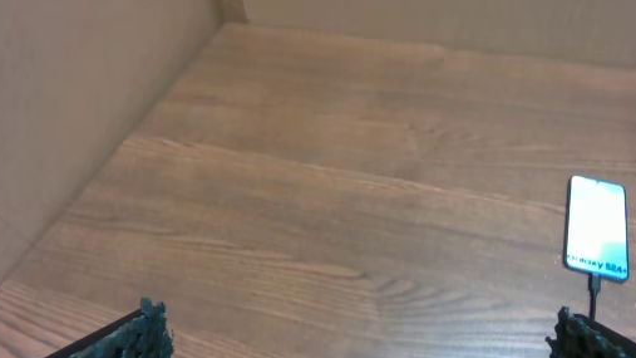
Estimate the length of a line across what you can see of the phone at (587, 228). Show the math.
Real size ≈ 8.1 cm
Edge pixels: (566, 228), (626, 228)
Apparent size = 626 - 566 = 60 px
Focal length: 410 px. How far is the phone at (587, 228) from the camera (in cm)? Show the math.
Depth = focal length × real size / apparent size = 410 × 8.1 / 60 = 55.4 cm
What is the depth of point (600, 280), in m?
0.507
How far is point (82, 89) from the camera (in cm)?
60.1
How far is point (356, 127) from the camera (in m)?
0.691
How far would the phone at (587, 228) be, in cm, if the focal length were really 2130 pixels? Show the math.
Depth = focal length × real size / apparent size = 2130 × 8.1 / 60 = 287.6 cm
